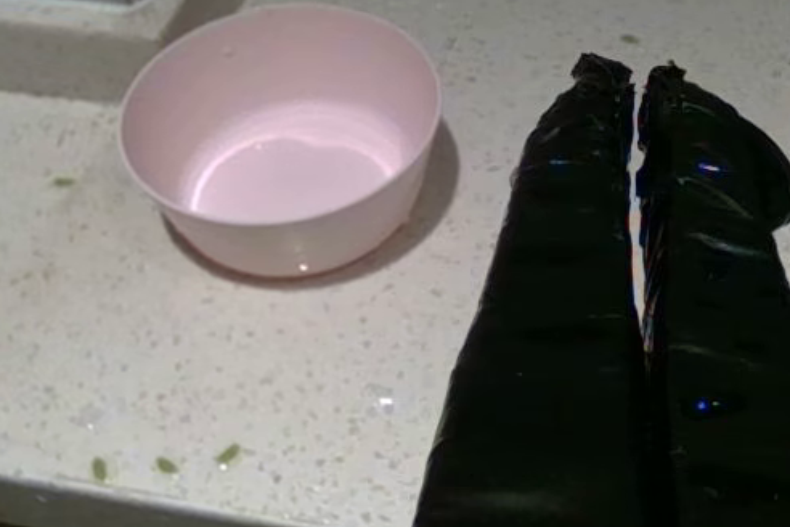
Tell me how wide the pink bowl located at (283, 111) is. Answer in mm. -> 115 mm
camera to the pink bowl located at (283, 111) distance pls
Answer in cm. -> 44.0 cm
